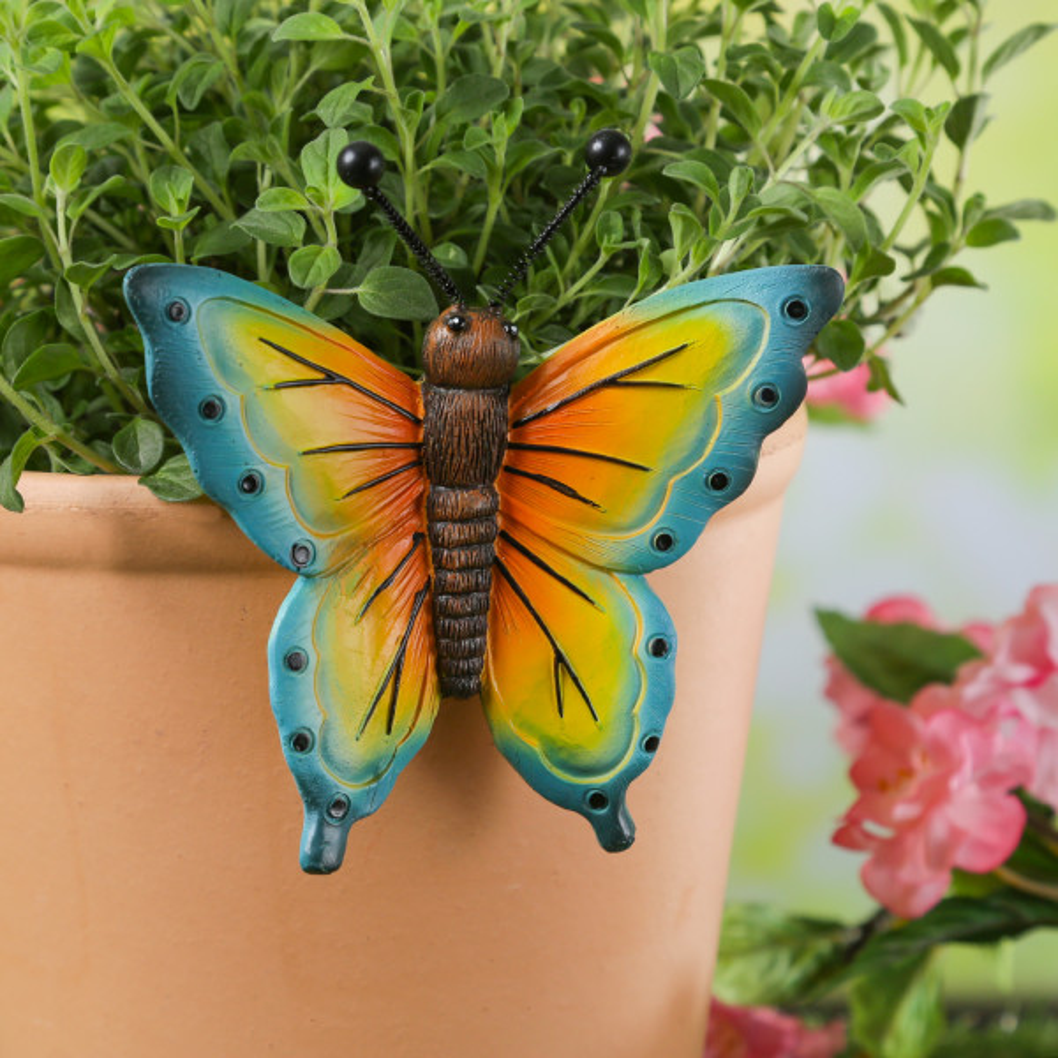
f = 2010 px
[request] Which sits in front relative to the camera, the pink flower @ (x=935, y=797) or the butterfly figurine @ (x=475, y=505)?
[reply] butterfly figurine
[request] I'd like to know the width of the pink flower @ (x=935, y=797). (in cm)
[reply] 5.2
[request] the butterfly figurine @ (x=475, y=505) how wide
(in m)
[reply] 0.144
